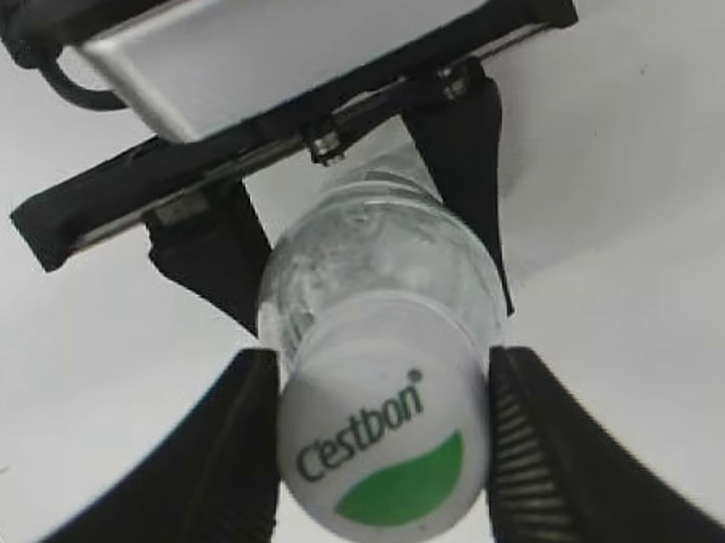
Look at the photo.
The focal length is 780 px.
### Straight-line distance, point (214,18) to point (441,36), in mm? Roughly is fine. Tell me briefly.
Point (214,18) and point (441,36) sit about 88 millimetres from each other.

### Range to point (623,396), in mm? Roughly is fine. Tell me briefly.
Point (623,396) lies at roughly 297 millimetres from the camera.

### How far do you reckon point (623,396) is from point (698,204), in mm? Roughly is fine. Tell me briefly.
The real-world distance between point (623,396) and point (698,204) is approximately 77 millimetres.

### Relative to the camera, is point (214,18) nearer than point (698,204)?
yes

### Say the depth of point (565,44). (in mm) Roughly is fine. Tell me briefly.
In camera coordinates, point (565,44) has a depth of 274 millimetres.

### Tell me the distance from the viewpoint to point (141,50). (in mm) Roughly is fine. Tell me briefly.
The depth of point (141,50) is 127 millimetres.

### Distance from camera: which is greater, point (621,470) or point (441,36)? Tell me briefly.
Between point (621,470) and point (441,36), the object deeper in the scene is point (441,36).

